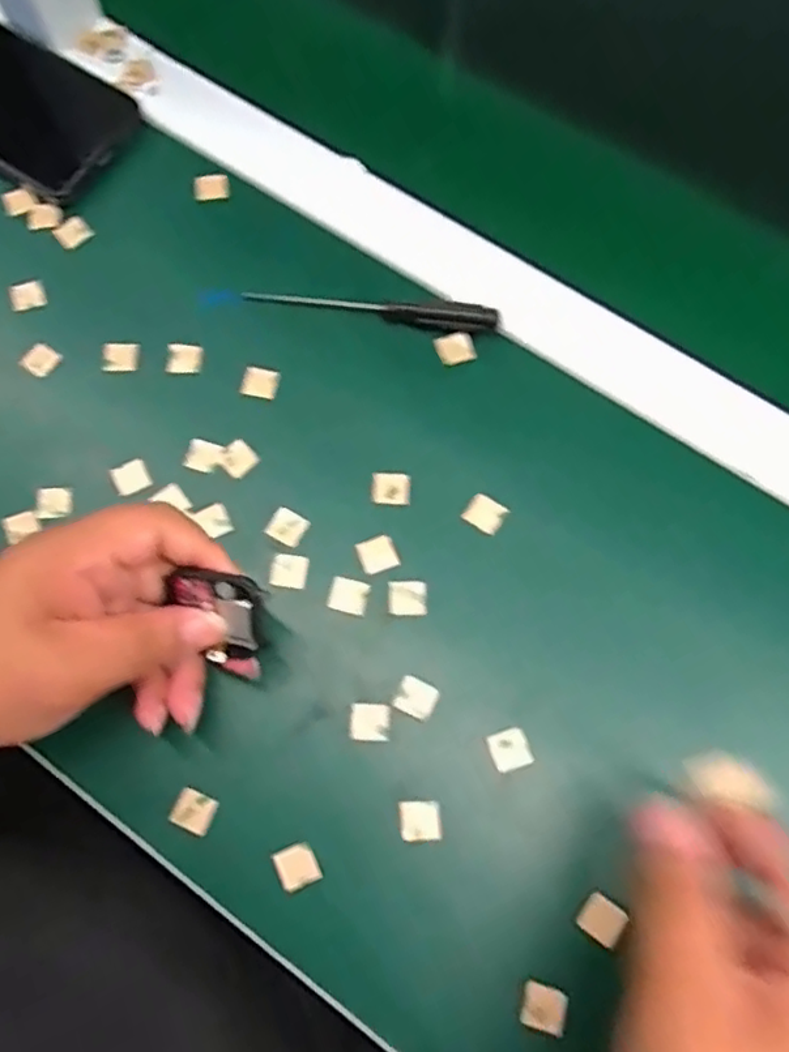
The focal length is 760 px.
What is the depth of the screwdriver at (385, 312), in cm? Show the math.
Edge pixels: (242, 300), (499, 313)
Real span across the line of sight: about 13.2 cm
Span in pixels = sqrt((499 - 242)^2 + (313 - 300)^2) = 257 px
Distance from the camera = focal length * real span / span in pixels = 760 * 13.2 / 257 = 39.0 cm
